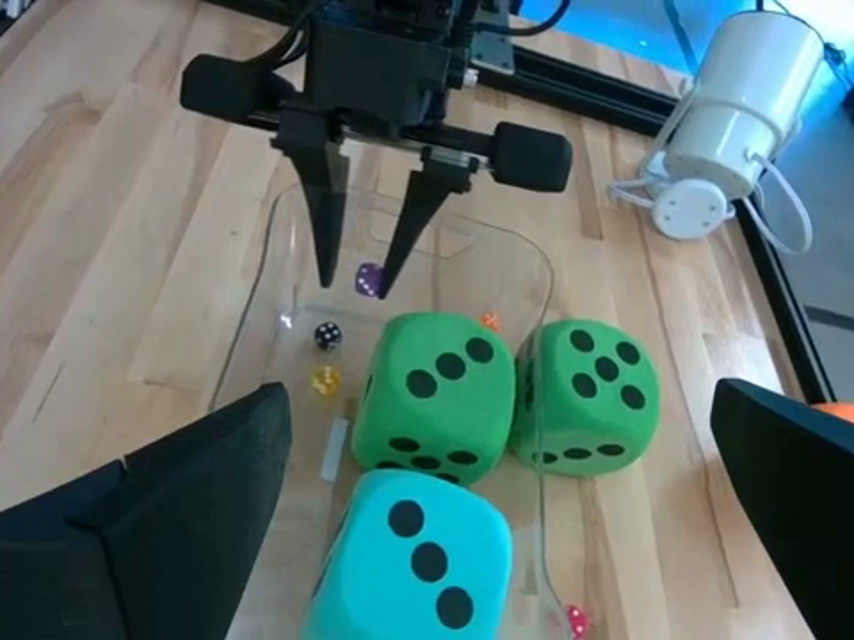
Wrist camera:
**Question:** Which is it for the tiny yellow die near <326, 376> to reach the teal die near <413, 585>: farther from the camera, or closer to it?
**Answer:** closer

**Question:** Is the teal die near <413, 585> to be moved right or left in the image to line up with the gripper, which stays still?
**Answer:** right

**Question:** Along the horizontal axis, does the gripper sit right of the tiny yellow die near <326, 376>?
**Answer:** yes

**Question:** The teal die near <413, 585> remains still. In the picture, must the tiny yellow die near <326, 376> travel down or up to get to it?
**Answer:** down

